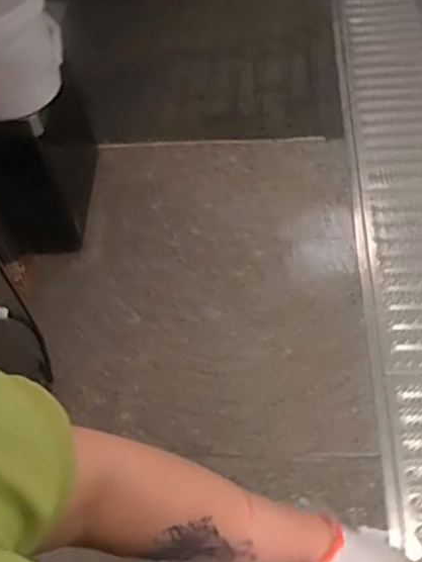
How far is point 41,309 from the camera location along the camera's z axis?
1.73 metres

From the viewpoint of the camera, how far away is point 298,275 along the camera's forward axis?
5.732 feet

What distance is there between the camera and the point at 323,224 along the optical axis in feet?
6.04

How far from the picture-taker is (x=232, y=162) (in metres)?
2.01

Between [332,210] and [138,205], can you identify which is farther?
[138,205]

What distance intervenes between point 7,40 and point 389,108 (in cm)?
129.9

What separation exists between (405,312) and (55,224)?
96.3cm

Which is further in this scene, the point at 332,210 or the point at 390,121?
the point at 390,121

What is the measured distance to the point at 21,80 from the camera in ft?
4.32

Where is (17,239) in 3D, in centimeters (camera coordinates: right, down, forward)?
(-53.7, -12.0, 180.5)

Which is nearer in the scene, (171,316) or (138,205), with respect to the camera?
(171,316)

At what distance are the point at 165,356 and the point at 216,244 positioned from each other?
381 mm

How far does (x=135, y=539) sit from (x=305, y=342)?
1219mm

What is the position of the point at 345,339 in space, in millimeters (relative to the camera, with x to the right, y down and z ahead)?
(333, 141, 1586)

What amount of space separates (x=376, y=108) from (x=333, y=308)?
2.658ft

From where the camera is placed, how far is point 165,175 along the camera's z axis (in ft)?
6.67

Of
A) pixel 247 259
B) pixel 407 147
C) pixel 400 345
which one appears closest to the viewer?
pixel 400 345

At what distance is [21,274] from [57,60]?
64.1 centimetres

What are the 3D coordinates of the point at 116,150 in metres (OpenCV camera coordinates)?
(-0.303, -0.427, 2.082)

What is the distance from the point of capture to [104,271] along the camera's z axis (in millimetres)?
1754

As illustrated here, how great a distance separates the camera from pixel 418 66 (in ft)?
7.25

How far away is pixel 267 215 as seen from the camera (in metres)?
1.89

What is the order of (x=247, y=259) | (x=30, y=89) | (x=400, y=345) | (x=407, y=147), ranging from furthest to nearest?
(x=407, y=147) > (x=247, y=259) > (x=400, y=345) > (x=30, y=89)
